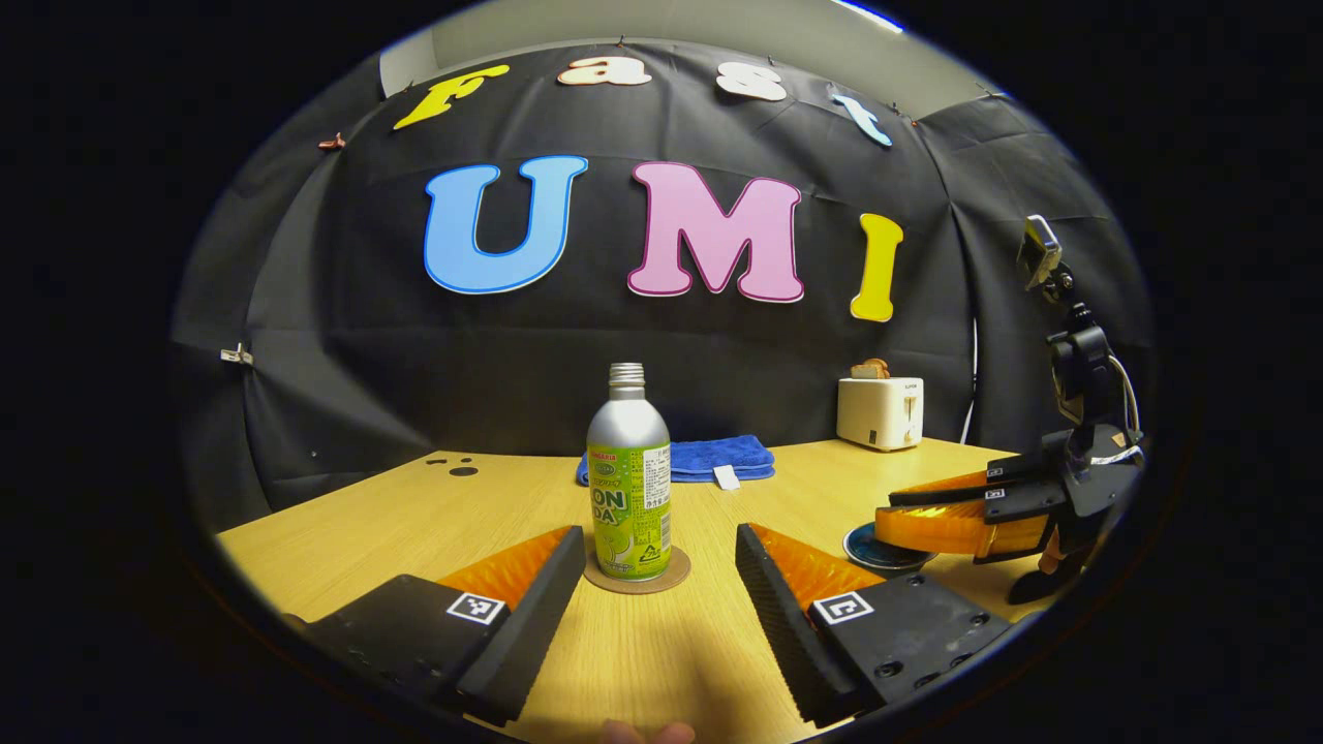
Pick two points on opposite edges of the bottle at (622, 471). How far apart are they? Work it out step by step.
Physical size ≈ 5.9 cm
Endpoints: (588, 473), (670, 470)
Size in the image = √((670 − 588)² + (473 − 470)²) = 82 px
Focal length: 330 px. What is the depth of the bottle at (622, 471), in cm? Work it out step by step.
Distance from the camera = focal length × physical size ÷ size in the image = 330 × 5.9 ÷ 82 = 23.7 cm
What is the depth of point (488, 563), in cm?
9.3
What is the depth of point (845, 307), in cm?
68.0
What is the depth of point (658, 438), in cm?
22.9
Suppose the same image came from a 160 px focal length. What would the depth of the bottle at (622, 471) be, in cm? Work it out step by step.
Distance from the camera = focal length × physical size ÷ size in the image = 160 × 5.9 ÷ 82 = 11.5 cm
